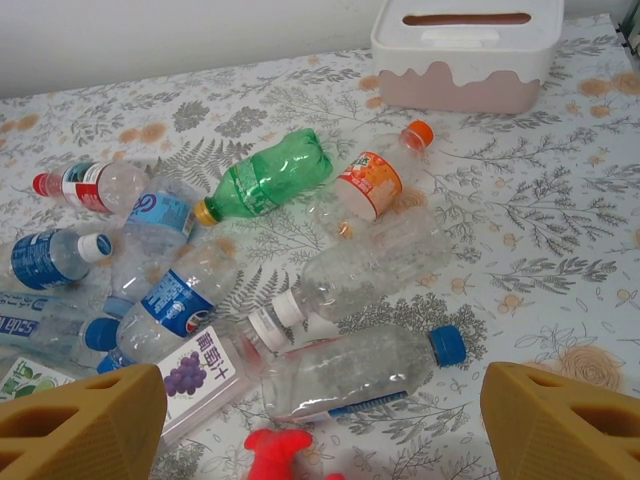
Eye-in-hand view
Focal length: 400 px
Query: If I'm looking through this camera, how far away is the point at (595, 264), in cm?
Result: 34.9 centimetres
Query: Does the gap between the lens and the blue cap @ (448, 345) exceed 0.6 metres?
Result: no
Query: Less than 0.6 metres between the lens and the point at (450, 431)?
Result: yes
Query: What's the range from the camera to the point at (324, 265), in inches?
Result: 13.7 inches
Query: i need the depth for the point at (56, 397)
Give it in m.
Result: 0.074 metres
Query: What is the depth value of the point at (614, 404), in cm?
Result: 7.0 centimetres
